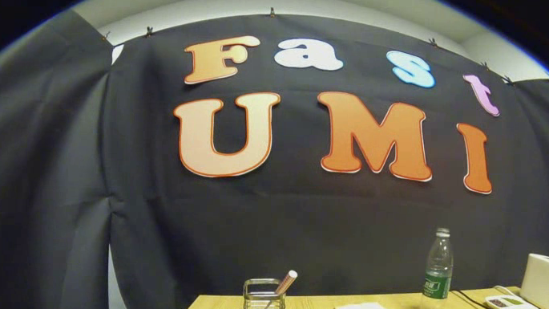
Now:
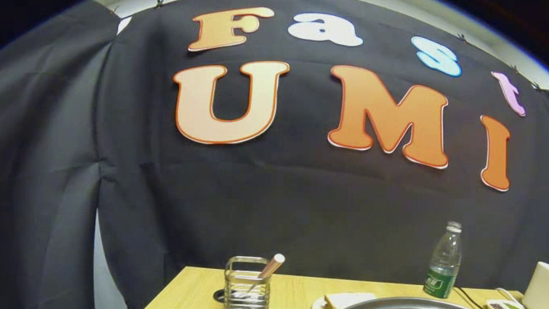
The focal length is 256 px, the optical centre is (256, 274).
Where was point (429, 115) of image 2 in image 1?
[409, 131]
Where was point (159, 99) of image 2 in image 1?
[160, 133]
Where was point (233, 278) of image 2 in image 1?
[251, 296]
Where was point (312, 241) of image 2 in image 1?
[316, 261]
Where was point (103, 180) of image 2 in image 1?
[114, 215]
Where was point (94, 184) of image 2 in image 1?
[105, 220]
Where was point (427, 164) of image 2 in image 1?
[413, 179]
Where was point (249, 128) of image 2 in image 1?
[249, 160]
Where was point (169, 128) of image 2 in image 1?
[173, 163]
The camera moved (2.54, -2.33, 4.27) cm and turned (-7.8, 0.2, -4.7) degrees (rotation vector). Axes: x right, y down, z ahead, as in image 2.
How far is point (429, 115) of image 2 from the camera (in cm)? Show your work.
In image 1: (409, 131)
Lens distortion: too large to triangulate
Estimated depth ≈ 45.4 cm
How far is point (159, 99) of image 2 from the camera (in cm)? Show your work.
In image 1: (160, 133)
Lens distortion: too large to triangulate
Estimated depth ≈ 54.3 cm
